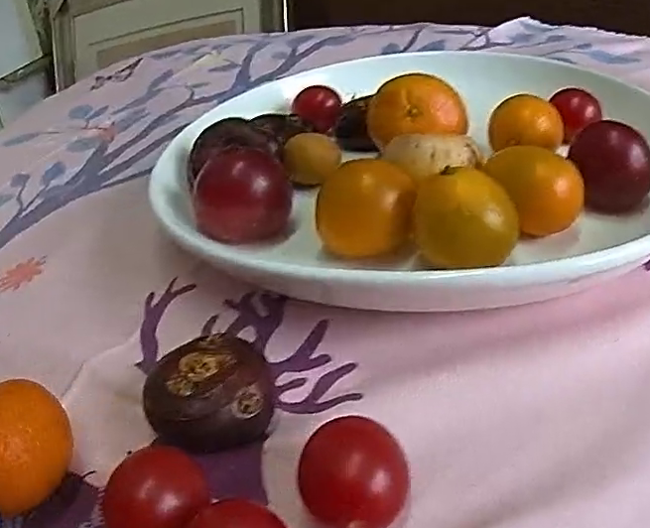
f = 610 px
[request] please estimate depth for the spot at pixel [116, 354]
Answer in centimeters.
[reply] Roughly 22.2 centimeters
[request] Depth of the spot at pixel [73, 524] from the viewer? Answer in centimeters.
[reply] Roughly 16.3 centimeters
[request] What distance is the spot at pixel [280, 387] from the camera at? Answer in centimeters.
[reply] Roughly 19.4 centimeters
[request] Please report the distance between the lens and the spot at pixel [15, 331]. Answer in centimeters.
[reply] Roughly 25.2 centimeters
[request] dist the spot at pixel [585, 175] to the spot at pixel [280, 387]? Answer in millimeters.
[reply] Roughly 150 millimeters
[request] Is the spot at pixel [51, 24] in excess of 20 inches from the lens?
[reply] Yes
